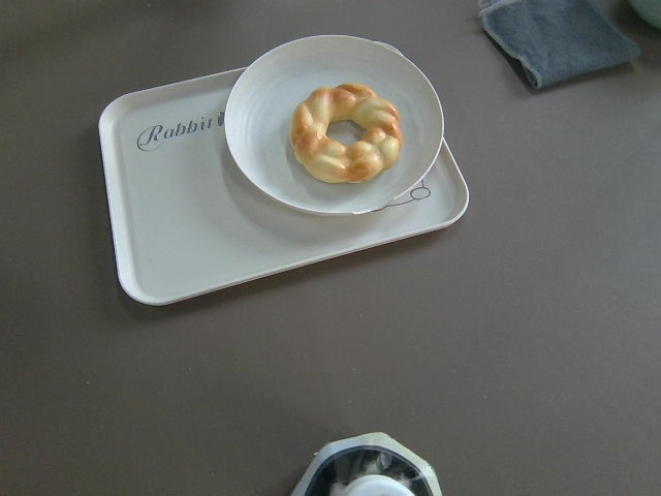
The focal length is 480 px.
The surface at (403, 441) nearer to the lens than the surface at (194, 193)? yes
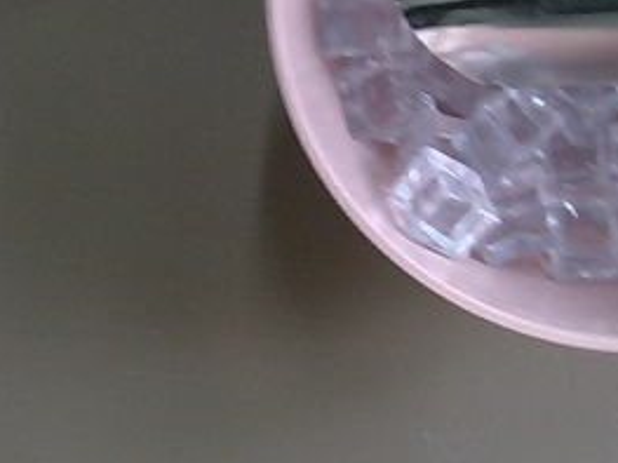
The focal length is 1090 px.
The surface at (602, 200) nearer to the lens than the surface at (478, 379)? yes
